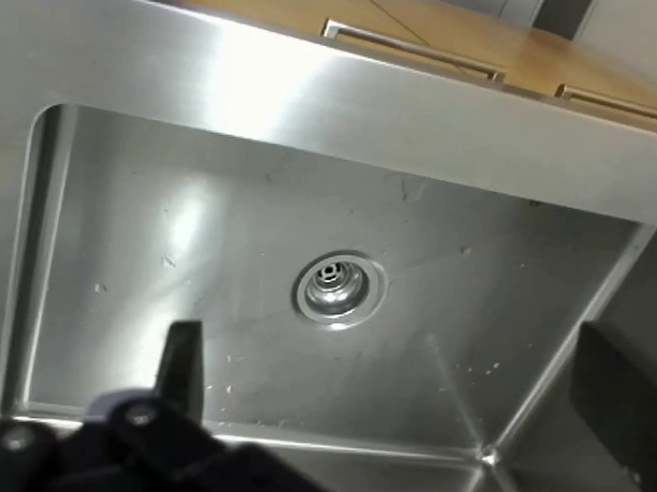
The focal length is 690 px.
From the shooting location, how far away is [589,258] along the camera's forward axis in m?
1.017

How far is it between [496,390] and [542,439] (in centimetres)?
10.0

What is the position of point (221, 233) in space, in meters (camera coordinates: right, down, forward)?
(-0.132, -0.015, 0.840)

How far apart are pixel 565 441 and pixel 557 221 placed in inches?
13.49

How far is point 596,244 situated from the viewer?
1.006 meters

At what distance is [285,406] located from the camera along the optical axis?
1.036m

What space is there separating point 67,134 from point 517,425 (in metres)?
0.852

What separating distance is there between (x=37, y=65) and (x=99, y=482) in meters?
0.390

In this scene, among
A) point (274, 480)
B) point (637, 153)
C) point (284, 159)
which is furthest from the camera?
point (284, 159)

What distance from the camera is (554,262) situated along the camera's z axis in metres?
1.006

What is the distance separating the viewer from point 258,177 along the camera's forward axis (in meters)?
0.811

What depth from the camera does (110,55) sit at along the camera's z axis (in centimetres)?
44.2

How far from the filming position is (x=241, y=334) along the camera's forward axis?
93.7 cm

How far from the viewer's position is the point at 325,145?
521 mm

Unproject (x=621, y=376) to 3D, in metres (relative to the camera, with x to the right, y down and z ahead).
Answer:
(0.058, 0.026, 0.144)

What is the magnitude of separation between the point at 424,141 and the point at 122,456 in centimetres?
46.3

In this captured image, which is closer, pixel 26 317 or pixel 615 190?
pixel 615 190

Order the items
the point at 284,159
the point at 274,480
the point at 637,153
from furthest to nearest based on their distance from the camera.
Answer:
the point at 284,159 → the point at 637,153 → the point at 274,480

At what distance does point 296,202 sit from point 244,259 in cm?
10.0

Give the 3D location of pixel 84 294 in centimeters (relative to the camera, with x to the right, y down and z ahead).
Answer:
(-30.5, 6.1, 83.4)

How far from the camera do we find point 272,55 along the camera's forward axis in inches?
18.59

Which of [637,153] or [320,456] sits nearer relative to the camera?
[637,153]
